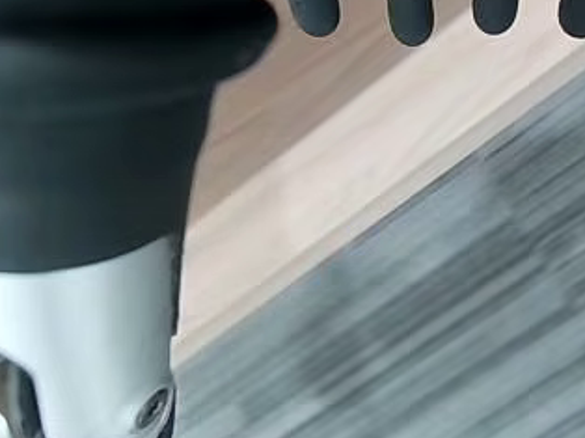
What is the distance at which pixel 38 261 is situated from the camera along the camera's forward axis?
0.219 ft

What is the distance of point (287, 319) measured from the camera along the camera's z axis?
2.418ft

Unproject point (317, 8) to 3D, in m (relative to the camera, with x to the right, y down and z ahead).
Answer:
(0.006, -0.053, 0.145)

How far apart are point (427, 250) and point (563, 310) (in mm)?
156

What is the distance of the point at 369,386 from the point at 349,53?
0.377 m

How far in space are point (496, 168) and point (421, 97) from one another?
0.383ft

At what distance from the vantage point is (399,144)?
607 mm

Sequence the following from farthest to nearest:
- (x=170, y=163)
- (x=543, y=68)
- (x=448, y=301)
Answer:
(x=448, y=301)
(x=543, y=68)
(x=170, y=163)

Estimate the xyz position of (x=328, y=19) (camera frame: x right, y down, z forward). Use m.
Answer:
(0.010, -0.053, 0.153)

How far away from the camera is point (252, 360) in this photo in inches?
29.86

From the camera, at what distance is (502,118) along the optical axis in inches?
23.17

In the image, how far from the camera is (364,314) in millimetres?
687

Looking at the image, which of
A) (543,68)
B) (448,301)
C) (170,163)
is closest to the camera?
(170,163)

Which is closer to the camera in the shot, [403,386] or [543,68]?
[543,68]

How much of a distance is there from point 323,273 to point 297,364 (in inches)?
4.40

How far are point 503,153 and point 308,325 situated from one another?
30.7 cm

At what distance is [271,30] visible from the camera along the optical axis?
0.070 metres

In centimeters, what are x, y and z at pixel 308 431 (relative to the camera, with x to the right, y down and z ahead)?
(2.2, 24.4, 71.2)

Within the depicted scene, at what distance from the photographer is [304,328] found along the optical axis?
2.379ft

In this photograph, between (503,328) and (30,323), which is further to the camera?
(503,328)

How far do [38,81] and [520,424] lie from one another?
24.94 inches

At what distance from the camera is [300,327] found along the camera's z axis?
0.727 metres

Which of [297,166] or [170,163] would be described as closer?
[170,163]
